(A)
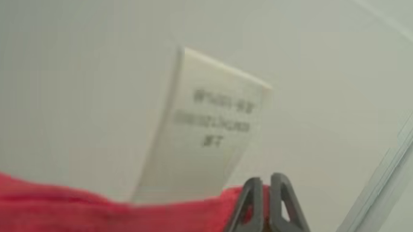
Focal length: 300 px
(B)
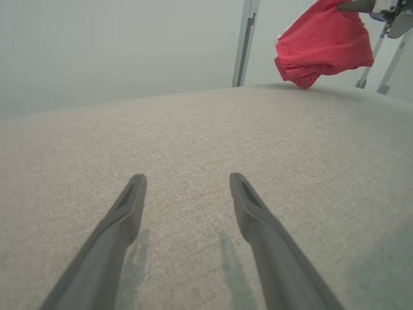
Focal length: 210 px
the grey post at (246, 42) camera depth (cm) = 76
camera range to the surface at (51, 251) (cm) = 10
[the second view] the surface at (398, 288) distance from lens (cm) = 11
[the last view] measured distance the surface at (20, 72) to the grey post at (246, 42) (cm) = 68
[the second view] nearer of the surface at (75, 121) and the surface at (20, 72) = surface at (75, 121)
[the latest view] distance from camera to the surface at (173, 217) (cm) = 13
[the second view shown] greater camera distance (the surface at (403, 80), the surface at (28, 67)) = surface at (403, 80)
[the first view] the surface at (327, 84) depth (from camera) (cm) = 45
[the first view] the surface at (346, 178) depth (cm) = 43
